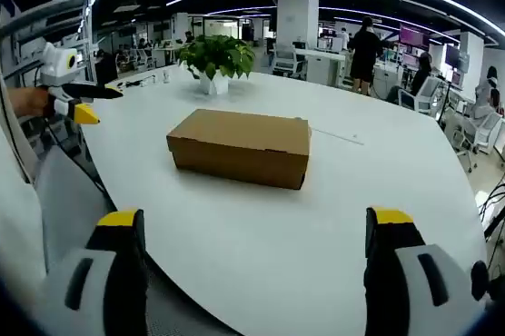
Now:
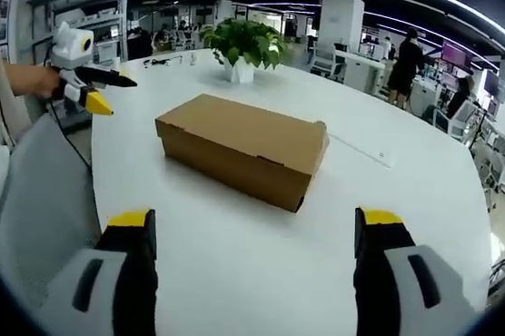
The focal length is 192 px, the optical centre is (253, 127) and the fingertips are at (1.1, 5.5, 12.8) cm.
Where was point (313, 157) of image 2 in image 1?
[306, 143]
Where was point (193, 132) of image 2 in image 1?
[204, 140]
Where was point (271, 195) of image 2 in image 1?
[275, 179]
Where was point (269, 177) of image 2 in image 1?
[273, 164]
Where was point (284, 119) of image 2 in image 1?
[274, 119]
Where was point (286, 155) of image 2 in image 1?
[285, 145]
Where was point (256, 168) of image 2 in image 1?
[261, 160]
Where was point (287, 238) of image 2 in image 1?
[294, 212]
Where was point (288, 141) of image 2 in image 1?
[283, 135]
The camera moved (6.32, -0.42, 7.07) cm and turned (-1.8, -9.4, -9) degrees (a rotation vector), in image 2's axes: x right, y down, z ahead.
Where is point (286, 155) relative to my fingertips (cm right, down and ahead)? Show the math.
In image 1: (285, 145)
Lens distortion: small
Without the rotation = (285, 145) rotated by (1.8, 9.4, 9) degrees = (315, 147)
Shift in x = 315 - 286 = 29 px
Pixels from centre = 315 - 253 = 62 px
Depth = (focal length * move right - pixels from centre * move ahead) / shift = (192 * 6.32 - 62 * 7.07) / 29 = (1213.44 - 438.34) / 29 = 775.1 / 29 = 26.7 cm
Right of the camera = (x - centre x) * depth / focal length = (286 - 253) * 26.7 / 192 = 4.6 cm
Down from the camera = (y - centre y) * depth / focal length = (155 - 127) * 26.7 / 192 = 3.9 cm
Offset = (right, down, depth) - fingertips = (4.6, 3.9, 26.7) - (1.1, 5.5, 12.8) = (3.5, -1.6, 13.9) cm
Would the fingertips close on that exact spot? no
